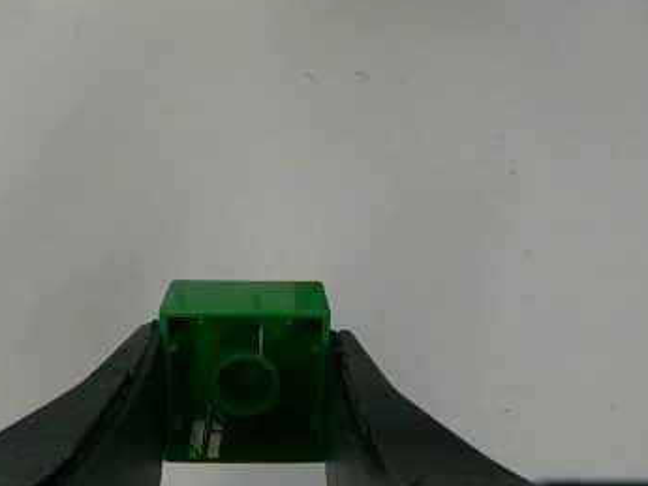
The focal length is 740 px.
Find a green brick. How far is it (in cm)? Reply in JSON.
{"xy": [245, 342], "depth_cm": 13.6}
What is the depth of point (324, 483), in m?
0.39
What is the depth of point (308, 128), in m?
0.48
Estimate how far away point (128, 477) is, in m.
0.10
